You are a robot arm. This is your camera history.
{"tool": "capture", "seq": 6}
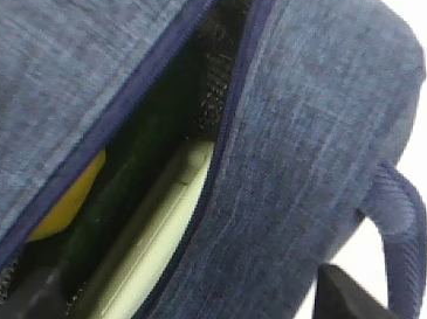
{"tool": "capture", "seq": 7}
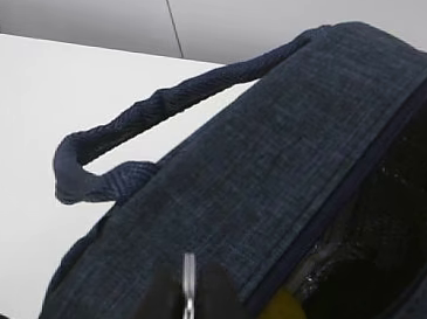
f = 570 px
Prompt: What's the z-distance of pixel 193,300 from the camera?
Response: 0.101 metres.

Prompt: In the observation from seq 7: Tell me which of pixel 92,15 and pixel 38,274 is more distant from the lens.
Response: Pixel 92,15.

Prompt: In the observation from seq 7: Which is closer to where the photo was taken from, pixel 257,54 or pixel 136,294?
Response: Pixel 136,294.

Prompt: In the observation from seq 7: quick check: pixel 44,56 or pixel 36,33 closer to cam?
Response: Pixel 44,56.

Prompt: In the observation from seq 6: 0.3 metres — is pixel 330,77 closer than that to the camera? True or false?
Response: True.

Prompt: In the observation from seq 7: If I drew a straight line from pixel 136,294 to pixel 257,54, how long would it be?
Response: 0.464 metres.

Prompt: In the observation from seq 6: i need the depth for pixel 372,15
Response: 0.159 metres.

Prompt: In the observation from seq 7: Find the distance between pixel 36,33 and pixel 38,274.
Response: 0.480 metres.

